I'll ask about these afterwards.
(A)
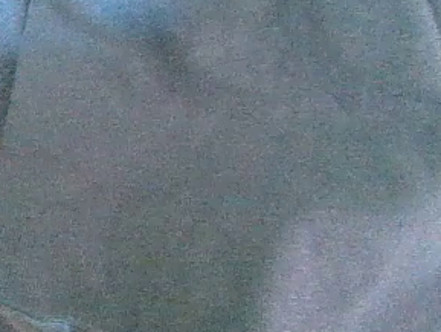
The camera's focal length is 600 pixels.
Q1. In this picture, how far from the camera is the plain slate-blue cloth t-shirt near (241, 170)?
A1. 17 centimetres

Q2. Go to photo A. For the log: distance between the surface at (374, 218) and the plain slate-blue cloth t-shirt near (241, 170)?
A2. 4 centimetres

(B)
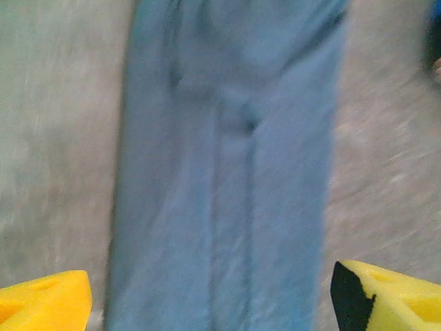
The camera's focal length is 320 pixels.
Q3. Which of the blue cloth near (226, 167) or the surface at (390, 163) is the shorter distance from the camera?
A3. the blue cloth near (226, 167)

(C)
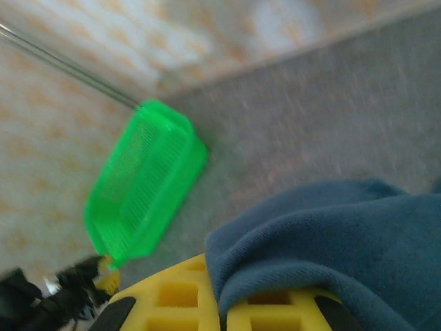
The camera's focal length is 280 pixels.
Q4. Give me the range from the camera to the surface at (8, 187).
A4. 65 centimetres

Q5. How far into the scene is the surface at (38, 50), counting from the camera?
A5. 70 centimetres

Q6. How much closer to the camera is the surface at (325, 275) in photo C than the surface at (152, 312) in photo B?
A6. 22 centimetres

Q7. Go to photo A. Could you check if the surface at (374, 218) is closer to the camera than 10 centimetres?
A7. no

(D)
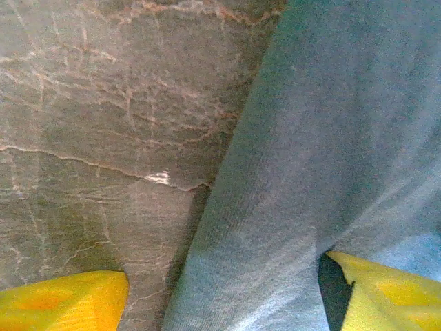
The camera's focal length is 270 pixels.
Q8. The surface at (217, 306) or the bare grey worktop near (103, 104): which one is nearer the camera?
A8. the bare grey worktop near (103, 104)

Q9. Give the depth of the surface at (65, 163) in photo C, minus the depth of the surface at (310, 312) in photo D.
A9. 64 centimetres

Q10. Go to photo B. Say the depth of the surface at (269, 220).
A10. 34 centimetres

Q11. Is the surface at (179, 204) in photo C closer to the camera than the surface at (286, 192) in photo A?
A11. no

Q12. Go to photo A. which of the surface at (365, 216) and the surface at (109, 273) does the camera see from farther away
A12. the surface at (365, 216)

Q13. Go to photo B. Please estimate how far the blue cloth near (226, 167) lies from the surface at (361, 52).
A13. 24 centimetres

